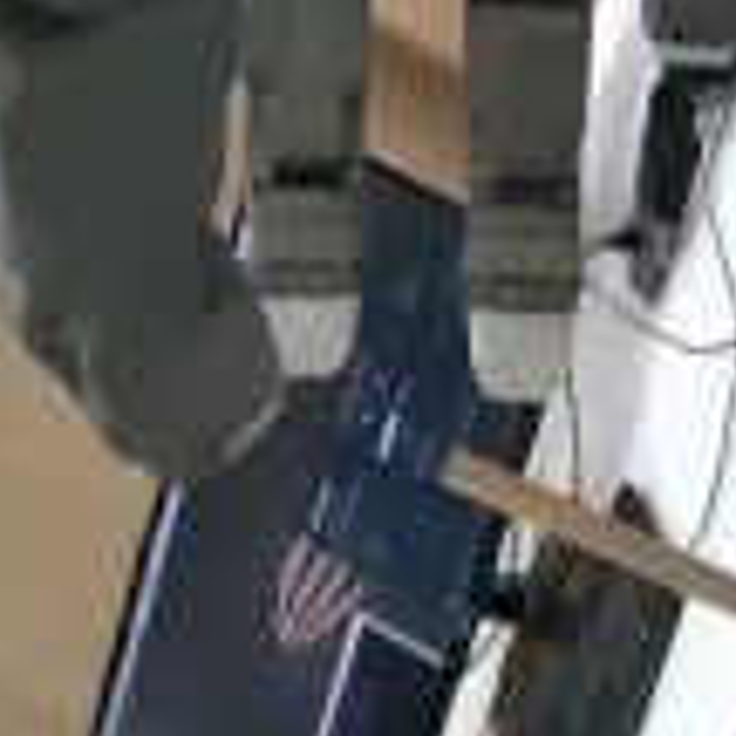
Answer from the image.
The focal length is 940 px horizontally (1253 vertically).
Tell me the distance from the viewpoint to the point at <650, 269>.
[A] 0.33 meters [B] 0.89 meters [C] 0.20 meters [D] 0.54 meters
B
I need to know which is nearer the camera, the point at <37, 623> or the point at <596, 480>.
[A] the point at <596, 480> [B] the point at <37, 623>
A
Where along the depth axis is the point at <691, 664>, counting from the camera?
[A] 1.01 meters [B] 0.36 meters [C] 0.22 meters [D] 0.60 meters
D
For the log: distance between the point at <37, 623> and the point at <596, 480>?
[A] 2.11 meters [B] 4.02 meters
A
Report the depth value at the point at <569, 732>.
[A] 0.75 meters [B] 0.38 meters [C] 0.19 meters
A
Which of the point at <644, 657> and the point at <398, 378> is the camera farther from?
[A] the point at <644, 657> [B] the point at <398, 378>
B
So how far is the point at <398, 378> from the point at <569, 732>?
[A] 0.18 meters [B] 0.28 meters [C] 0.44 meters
B
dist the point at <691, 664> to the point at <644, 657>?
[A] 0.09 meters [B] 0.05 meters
B
